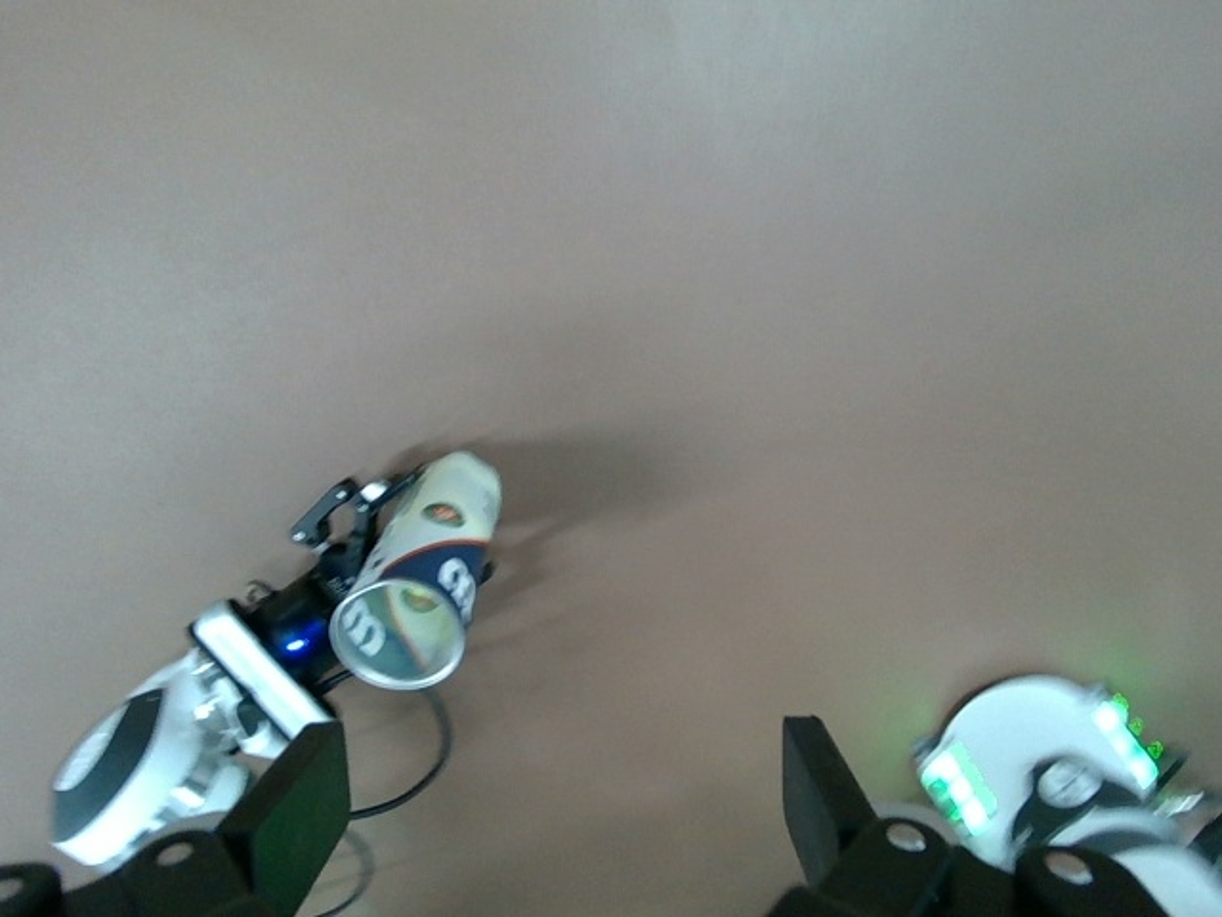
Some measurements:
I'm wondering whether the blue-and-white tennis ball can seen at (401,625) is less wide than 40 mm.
No
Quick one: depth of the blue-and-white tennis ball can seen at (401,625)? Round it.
46 cm
